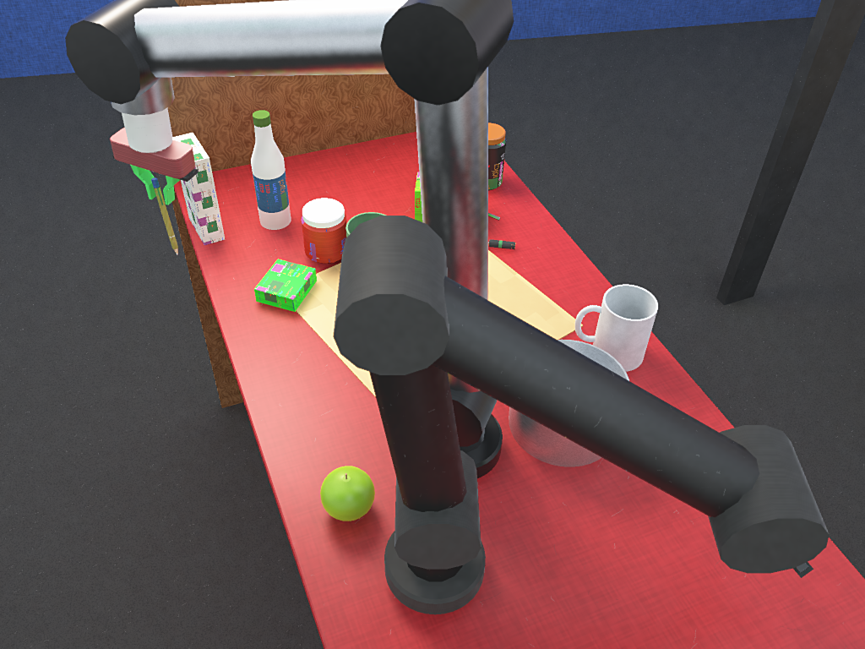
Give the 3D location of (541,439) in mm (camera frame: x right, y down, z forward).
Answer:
(154, 163, 1161)

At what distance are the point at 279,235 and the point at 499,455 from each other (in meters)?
0.654

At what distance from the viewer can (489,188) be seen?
167.8 cm

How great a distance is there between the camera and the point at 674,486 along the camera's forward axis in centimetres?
76.0

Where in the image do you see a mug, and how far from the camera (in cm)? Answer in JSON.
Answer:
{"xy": [619, 329], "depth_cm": 126.7}

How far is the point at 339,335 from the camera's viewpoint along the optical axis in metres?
0.692

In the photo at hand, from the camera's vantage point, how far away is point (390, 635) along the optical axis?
0.999 m

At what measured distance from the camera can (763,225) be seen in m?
2.333

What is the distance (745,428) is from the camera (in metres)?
0.804

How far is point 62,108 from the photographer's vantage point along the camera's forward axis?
3.308 meters

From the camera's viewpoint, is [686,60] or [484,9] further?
[686,60]

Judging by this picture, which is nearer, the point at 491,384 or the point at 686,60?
the point at 491,384

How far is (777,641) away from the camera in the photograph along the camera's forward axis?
100.3 centimetres

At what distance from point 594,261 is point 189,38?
197.7cm

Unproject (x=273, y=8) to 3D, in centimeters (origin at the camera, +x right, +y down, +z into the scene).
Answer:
(-16.2, -32.0, 82.8)

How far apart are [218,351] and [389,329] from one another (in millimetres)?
1455

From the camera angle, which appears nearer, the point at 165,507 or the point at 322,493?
the point at 322,493

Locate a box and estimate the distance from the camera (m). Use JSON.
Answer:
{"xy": [202, 195], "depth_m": 1.467}

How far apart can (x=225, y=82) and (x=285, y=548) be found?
103.8 cm
